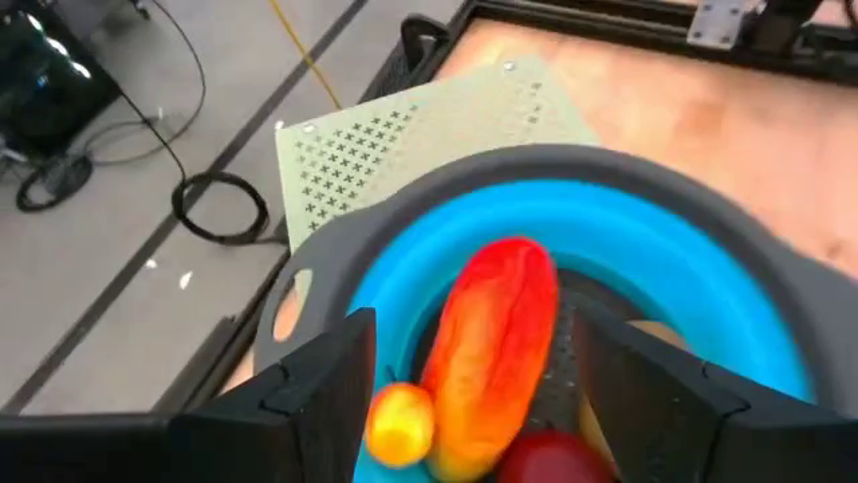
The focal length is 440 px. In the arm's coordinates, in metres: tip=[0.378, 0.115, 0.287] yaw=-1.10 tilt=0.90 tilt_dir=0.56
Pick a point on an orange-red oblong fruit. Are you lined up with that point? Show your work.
Orange-red oblong fruit: pixel (484, 368)
Going straight down, the gripper lands at: (479, 396)
Gap right in the image ≈ 0.002 m
Gap up in the image ≈ 0.011 m
Image right, in the arm's axes = (cos(yaw), sin(yaw)) = (cos(-1.10), sin(-1.10)) = (0.454, -0.891)
Image up, in the arm's axes = (-sin(yaw), cos(yaw)) = (0.891, 0.454)
Move = gap right · image right + gap up · image up = 0.002 · (0.454, -0.891) + 0.011 · (0.891, 0.454) = (0.011, 0.003) m
Goal = tip + move = (0.378, 0.115) + (0.011, 0.003) = (0.389, 0.118) m
Distance to move = √(0.011² + 0.003²) = 0.011 m
Lined up (within 0.02 m)? 0.011 < 0.02, so yes
